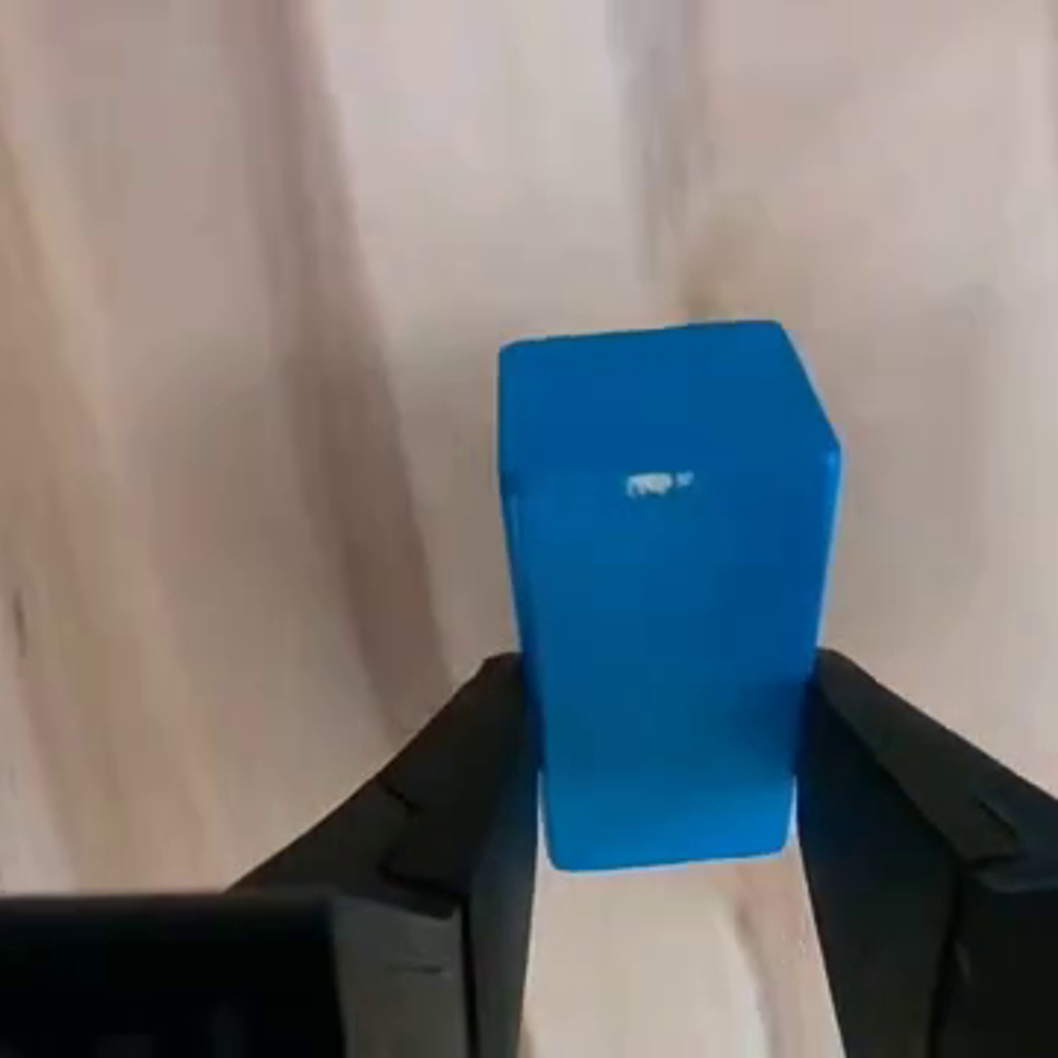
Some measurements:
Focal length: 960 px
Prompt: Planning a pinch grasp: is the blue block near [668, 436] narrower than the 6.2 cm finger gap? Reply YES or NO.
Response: YES

